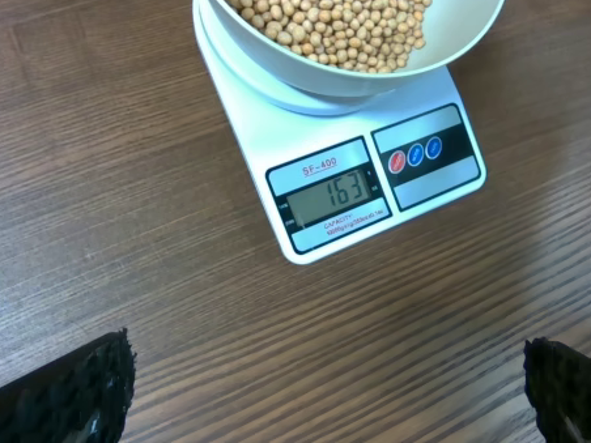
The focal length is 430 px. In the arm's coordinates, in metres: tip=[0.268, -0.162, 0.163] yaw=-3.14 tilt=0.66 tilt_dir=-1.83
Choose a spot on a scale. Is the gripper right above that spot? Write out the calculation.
Scale: pixel (370, 180)
Going straight down, the gripper lands at: (280, 312)
Error right in the image ≈ 0.052 m
Error up in the image ≈ 0.082 m
Image right, in the arm's axes = (cos(yaw), sin(yaw)) = (cos(-3.14), sin(-3.14)) = (-1.000, -0.002)
Image up, in the arm's axes = (-sin(yaw), cos(yaw)) = (0.002, -1.000)
Move = error right * image right + error up * image up = 0.052 * (-1.000, -0.002) + 0.082 * (0.002, -1.000) = (-0.052, -0.082) m
Goal = tip + move = (0.268, -0.162) + (-0.052, -0.082) = (0.216, -0.244) m
Length of the move = sqrt((-0.052)^2 + (-0.082)^2) = 0.097 m
Lined up (within 0.02 m)? 0.097 >= 0.02, so no
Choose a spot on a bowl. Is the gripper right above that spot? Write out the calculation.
Bowl: pixel (470, 25)
Going straight down, the gripper lands at: (280, 312)
Error right in the image ≈ 0.086 m
Error up in the image ≈ 0.151 m
Image right, in the arm's axes = (cos(yaw), sin(yaw)) = (cos(-3.14), sin(-3.14)) = (-1.000, -0.002)
Image up, in the arm's axes = (-sin(yaw), cos(yaw)) = (0.002, -1.000)
Move = error right * image right + error up * image up = 0.086 * (-1.000, -0.002) + 0.151 * (0.002, -1.000) = (-0.086, -0.151) m
Goal = tip + move = (0.268, -0.162) + (-0.086, -0.151) = (0.182, -0.313) m
Length of the move = sqrt((-0.086)^2 + (-0.151)^2) = 0.174 m
Lined up (within 0.02 m)? 0.174 >= 0.02, so no
